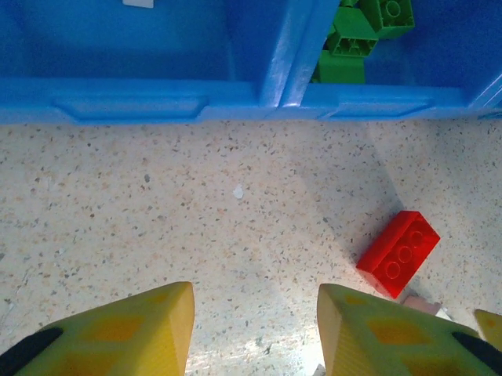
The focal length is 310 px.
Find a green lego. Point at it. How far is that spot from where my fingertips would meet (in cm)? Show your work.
Where the fingertips would meet: pixel (255, 299), depth ≈ 9.3 cm
Green lego: pixel (391, 19), depth ≈ 23.4 cm
Forward = object depth - fingertip depth = 23.4 - 9.3 = 14.1 cm
Right of the fingertips ≈ 10.7 cm
Down from the fingertips ≈ -16.5 cm
Total distance = √(forward² + right² + down²) = √(14.1² + 10.7² + (-16.5)²) = 24.2 cm
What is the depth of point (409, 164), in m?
0.264
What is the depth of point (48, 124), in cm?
18.9
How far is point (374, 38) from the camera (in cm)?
21.6
